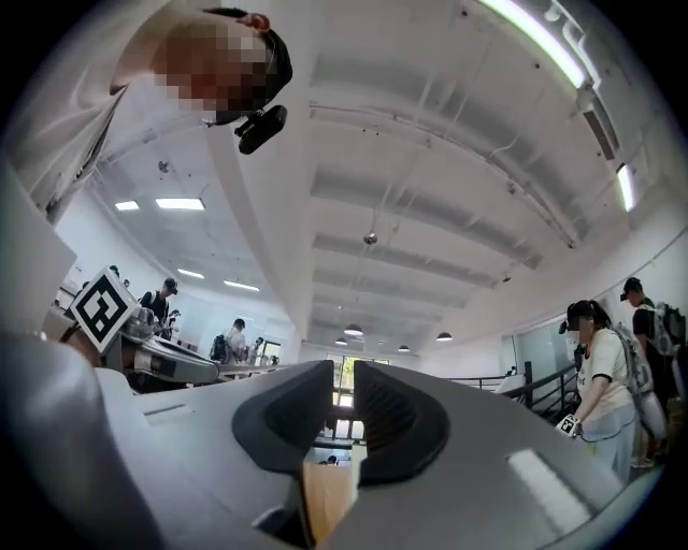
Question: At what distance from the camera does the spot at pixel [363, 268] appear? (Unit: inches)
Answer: about 164.9 inches

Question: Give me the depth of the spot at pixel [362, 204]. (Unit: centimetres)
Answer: about 242.6 centimetres

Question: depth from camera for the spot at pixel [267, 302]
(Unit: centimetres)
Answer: about 564.1 centimetres

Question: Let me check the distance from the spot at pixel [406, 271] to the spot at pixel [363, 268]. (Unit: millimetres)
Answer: about 1132 millimetres

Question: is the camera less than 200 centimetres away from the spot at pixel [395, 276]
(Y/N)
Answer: N

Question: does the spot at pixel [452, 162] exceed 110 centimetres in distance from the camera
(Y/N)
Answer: Y

